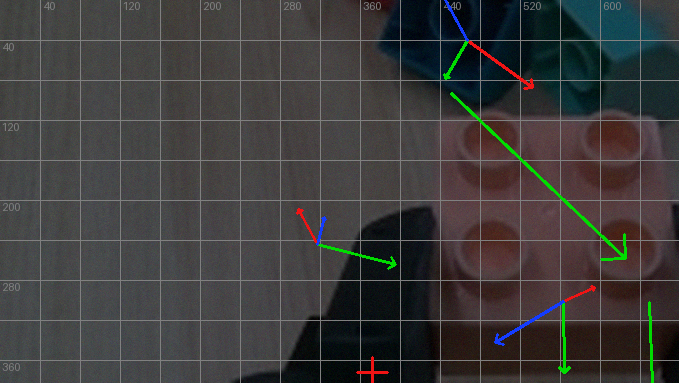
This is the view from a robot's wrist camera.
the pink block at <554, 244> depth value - 0.097 meters
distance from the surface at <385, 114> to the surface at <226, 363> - 0.073 meters
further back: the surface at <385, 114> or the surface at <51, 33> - The surface at <51, 33>
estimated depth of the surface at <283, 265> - 0.174 meters
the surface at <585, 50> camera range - 0.165 meters
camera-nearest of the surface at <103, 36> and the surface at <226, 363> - The surface at <226, 363>
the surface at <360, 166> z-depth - 0.187 meters
